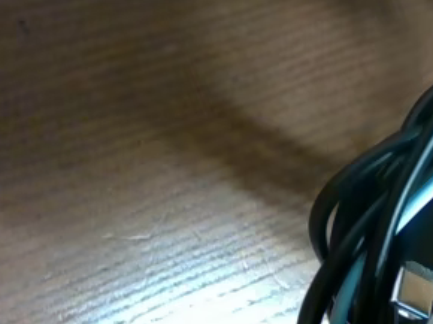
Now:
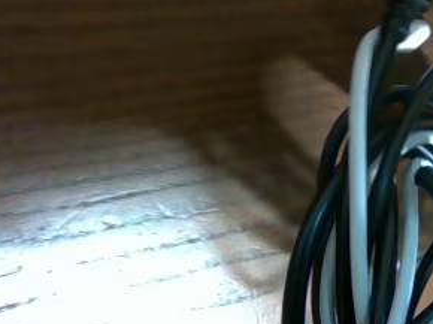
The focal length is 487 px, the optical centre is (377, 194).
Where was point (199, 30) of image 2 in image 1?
[287, 160]
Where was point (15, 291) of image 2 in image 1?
out of view
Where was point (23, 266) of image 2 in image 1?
out of view
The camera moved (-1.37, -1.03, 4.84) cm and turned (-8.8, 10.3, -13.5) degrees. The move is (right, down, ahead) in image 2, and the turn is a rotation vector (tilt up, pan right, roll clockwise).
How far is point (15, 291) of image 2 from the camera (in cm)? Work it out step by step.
Match in image 1: out of view, so can't triangulate
Depth by eye: about 10.9 cm
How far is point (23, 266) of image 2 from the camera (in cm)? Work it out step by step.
Match in image 1: out of view, so can't triangulate
Depth by eye: about 10.8 cm
